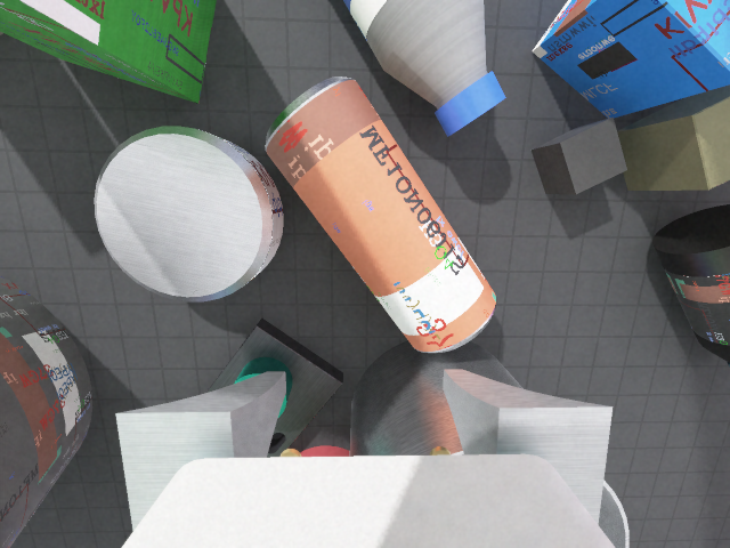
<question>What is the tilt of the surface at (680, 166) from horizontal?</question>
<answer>roughly 90°</answer>
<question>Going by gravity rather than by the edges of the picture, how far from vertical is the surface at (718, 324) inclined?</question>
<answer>roughly 22°</answer>
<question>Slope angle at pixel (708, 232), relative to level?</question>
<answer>roughly 90°</answer>
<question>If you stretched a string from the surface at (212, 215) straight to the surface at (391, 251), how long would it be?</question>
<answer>roughly 3.4 inches</answer>
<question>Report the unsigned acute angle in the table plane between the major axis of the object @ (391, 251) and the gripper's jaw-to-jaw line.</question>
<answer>roughly 55°</answer>
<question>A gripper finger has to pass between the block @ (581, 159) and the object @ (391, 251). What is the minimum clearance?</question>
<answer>roughly 2.4 inches</answer>
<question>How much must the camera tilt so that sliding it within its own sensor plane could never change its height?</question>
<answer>roughly 14°</answer>
